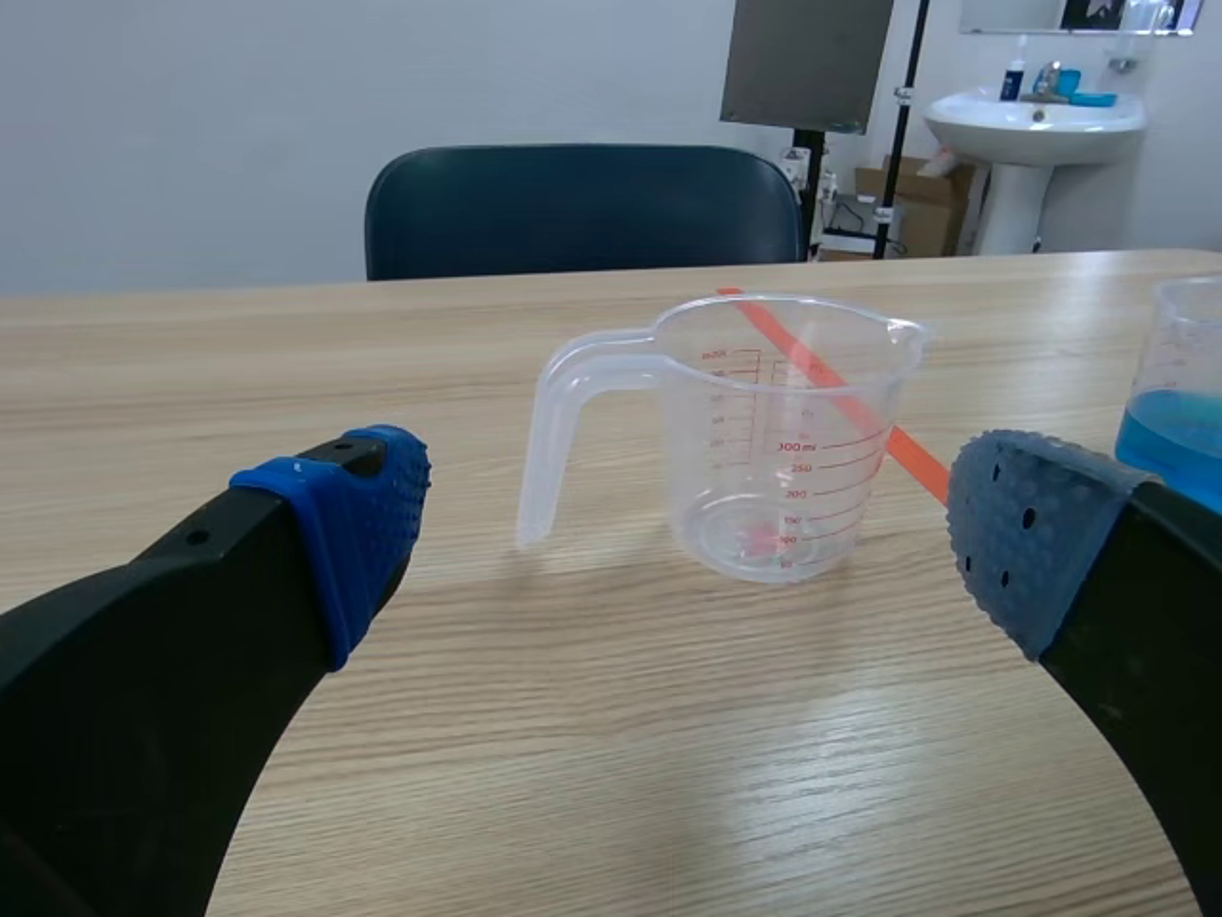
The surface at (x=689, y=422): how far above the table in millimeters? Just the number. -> 68
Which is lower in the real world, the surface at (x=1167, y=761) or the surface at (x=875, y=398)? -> surface at (x=875, y=398)
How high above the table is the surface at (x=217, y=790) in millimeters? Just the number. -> 110
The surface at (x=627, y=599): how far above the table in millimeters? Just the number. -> 0
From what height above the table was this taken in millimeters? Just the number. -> 180
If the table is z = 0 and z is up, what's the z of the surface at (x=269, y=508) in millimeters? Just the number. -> 132
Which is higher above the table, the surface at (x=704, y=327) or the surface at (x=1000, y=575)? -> surface at (x=1000, y=575)
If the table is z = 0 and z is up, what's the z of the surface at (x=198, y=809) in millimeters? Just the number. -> 111
